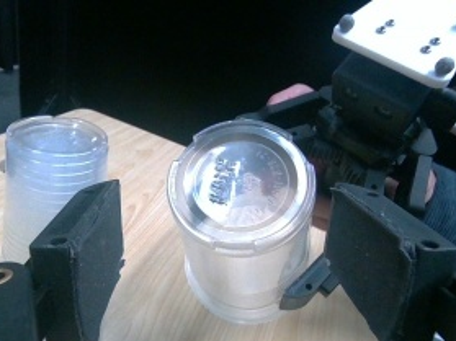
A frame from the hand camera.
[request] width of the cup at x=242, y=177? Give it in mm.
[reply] Approximately 44 mm
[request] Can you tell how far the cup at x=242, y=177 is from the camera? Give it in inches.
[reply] Approximately 5 in
